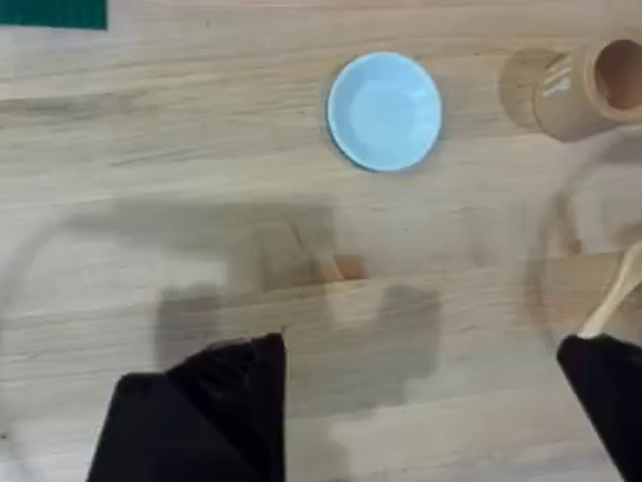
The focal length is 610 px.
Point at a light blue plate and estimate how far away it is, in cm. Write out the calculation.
Pixel: (386, 113)
Edges: (385, 52), (385, 172)
Span in the image = 172 - 52 = 120 px
Real span ≈ 7.9 cm
Distance from the camera = focal length × real span / span in the image = 610 × 7.9 / 120 = 40.2 cm
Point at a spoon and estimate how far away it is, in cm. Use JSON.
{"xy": [617, 285], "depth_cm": 44.7}
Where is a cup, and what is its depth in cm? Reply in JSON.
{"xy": [599, 83], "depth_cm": 41.6}
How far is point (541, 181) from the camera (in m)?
0.439
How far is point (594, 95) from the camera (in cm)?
38.0
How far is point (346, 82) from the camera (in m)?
0.406
